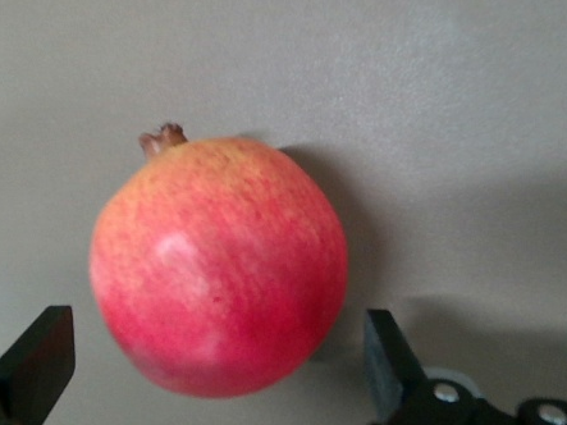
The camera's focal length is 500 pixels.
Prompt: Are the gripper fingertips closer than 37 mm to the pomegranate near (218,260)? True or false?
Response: false

